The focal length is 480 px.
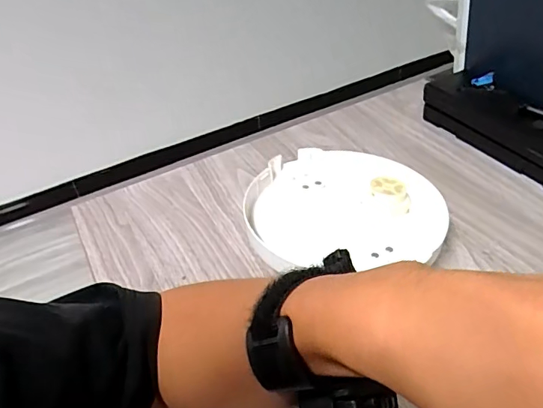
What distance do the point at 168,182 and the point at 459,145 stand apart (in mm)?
390

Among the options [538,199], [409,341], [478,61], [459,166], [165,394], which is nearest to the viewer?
[409,341]

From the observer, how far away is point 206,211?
57.4 cm

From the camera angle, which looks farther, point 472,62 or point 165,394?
point 472,62

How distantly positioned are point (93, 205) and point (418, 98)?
1.563 feet

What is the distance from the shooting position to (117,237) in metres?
0.56

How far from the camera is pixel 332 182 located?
1.743 ft

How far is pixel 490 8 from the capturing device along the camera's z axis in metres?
0.61

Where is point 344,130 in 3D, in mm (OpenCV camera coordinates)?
(103, -103, 669)

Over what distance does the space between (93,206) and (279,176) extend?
0.786 feet

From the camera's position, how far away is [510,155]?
23.06 inches

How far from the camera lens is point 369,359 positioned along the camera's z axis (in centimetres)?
15.9

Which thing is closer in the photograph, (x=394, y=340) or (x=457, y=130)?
(x=394, y=340)

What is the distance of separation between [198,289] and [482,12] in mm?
553

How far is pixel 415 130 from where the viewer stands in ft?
2.15

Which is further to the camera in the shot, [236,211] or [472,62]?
[472,62]

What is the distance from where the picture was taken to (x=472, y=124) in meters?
0.64

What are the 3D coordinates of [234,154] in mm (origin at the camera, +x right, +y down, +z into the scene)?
(-52, -68, 665)

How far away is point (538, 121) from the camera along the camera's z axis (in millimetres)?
550

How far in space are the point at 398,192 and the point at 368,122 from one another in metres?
0.25

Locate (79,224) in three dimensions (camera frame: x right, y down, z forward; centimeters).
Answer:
(-23.0, 2.5, 57.9)

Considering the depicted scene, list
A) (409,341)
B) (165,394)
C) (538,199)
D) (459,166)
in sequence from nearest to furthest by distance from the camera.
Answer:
(409,341) < (165,394) < (538,199) < (459,166)

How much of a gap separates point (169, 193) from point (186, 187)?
0.02 m
